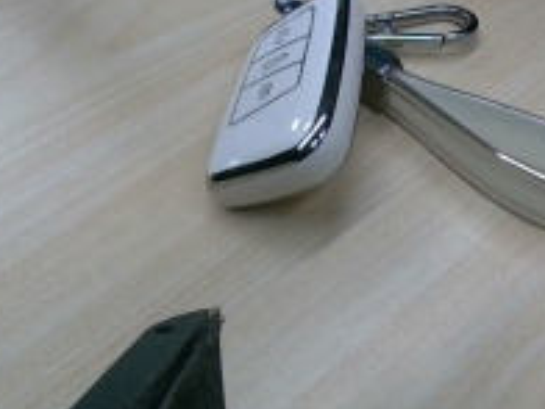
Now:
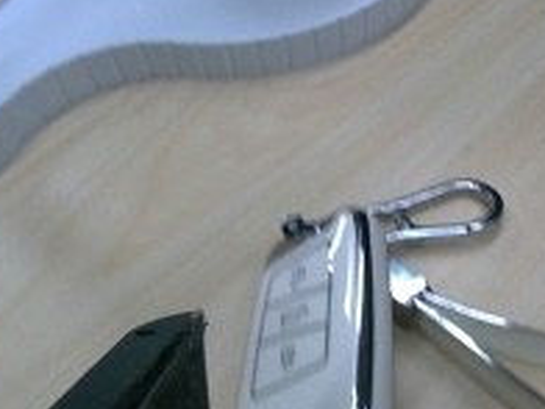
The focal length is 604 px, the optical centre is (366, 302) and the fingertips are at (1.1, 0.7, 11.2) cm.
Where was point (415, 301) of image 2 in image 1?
[388, 73]
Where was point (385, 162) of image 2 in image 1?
out of view
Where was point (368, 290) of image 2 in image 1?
[342, 36]
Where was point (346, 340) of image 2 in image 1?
[317, 68]
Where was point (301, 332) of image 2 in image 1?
[279, 70]
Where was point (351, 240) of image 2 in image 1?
[333, 2]
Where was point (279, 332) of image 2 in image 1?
[260, 77]
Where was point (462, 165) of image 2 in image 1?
out of view
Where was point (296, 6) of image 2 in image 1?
out of view
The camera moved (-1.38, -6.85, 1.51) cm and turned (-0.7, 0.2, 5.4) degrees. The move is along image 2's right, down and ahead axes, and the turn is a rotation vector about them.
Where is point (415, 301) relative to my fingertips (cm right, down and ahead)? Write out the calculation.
In image 1: (388, 73)
Lens distortion: small
Corrected for the turn = (388, 73) rotated by (0.7, -0.2, -5.4) degrees = (364, 64)
Parallax in y = 64 - 301 = -237 px
Pixels from centre = 64 - 302 = -238 px
Depth = (focal length * move down - pixels from centre * move ahead) / parallax = (604 * (-6.85) - (-238) * 1.51) / (-237) = (-4137.4 - (-359.38)) / (-237) = -3778.02 / (-237) = 15.9 cm
Right of the camera = (x - centre x) * depth / focal length = (415 - 366) * 15.9 / 604 = 1.3 cm
Down from the camera = (y - centre y) * depth / focal length = (301 - 302) * 15.9 / 604 = 0.0 cm
From the fingertips = (right, down, depth) - fingertips = (1.3, 0.0, 15.9) - (1.1, 0.7, 11.2) = (0.2, -0.7, 4.7) cm
Would the fingertips close on that exact spot? no
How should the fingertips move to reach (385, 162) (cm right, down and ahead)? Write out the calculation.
In image 1: out of view, so can't triangulate
Estimated depth ≈ 19.8 cm
Right of the camera = (x - centre x) * depth / focal length = (385 - 366) * 19.8 / 604 = 0.6 cm
Down from the camera = (y - centre y) * depth / focal length = (162 - 302) * 19.8 / 604 = -4.6 cm
From the fingertips = (right, down, depth) - fingertips = (0.6, -4.6, 19.8) - (1.1, 0.7, 11.2) = (-0.5, -5.3, 8.6) cm
Would the fingertips close on that exact spot? no
